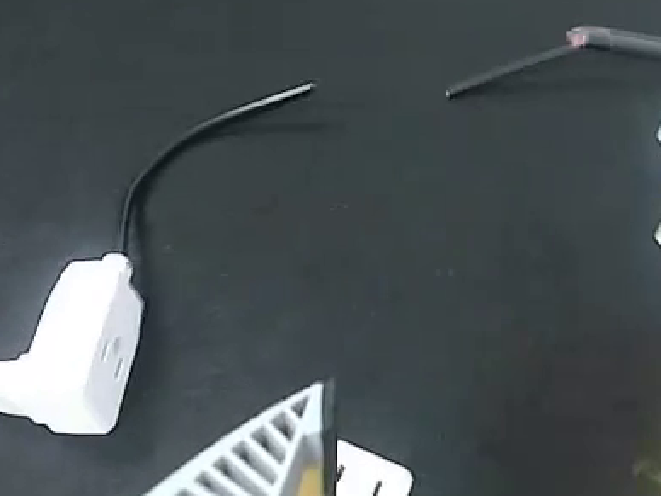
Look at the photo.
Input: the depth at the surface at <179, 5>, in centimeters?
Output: 35.9 cm
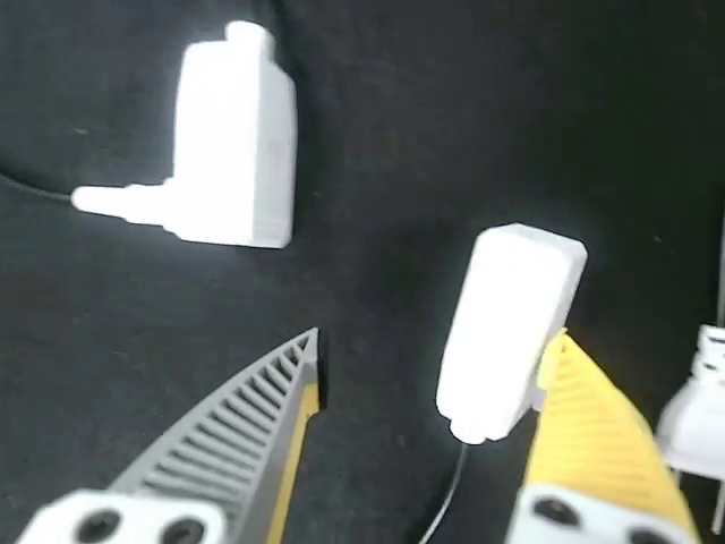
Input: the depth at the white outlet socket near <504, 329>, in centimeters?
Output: 12.8 cm
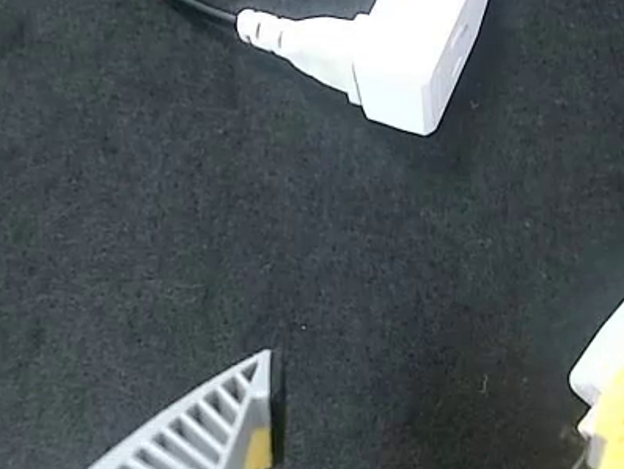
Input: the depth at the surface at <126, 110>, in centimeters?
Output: 20.1 cm
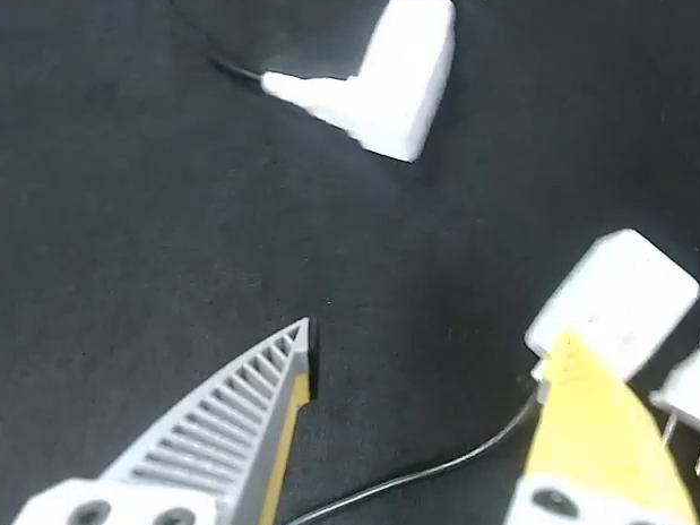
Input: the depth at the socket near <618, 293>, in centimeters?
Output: 16.3 cm
